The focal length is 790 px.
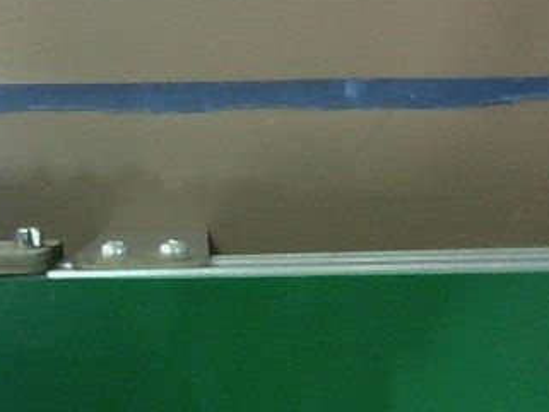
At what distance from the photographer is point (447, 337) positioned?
199 millimetres

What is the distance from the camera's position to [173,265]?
0.635 ft

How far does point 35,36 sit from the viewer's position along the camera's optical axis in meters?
0.254

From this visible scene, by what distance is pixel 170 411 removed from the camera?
19.3cm

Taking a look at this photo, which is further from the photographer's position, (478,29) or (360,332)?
(478,29)

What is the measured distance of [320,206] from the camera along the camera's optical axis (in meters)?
0.266

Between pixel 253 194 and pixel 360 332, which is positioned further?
pixel 253 194

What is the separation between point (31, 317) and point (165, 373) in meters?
0.035

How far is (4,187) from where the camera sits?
0.257 meters

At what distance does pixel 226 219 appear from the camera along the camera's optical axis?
26.4 cm

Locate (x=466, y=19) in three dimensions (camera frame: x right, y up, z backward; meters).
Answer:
(0.061, 0.060, -0.266)

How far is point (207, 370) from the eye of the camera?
0.193m

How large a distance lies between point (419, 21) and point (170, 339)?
138mm

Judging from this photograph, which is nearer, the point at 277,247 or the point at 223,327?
the point at 223,327

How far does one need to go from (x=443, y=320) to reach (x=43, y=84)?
0.480ft

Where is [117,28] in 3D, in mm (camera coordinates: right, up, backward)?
(-51, 58, -256)

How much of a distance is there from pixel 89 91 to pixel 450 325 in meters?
0.136

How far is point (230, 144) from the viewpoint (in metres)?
0.262

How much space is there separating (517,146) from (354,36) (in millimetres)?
64

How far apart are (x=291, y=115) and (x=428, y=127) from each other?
45 mm

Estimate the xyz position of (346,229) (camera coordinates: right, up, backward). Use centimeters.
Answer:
(2.4, -0.8, -26.7)
